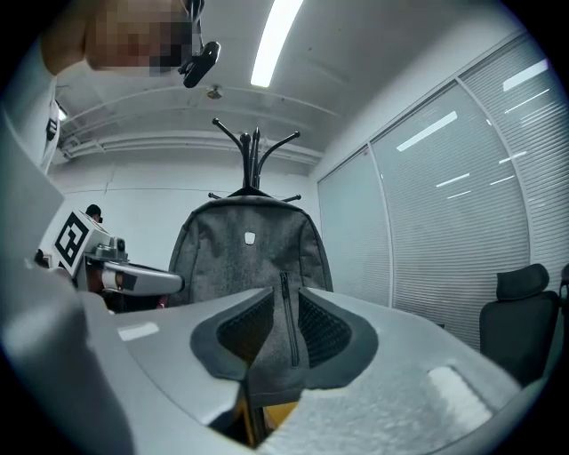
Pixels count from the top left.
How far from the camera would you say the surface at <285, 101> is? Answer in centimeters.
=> It's roughly 169.0 centimeters from the lens.
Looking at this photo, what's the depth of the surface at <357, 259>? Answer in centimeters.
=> Depth: 135.0 centimeters.
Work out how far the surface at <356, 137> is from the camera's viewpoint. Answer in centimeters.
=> It's about 133.2 centimeters away.
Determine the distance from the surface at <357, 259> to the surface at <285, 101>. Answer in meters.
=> My estimate is 2.501 meters.
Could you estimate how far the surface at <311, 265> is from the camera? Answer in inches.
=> Around 9.9 inches.
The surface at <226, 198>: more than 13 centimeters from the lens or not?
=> yes
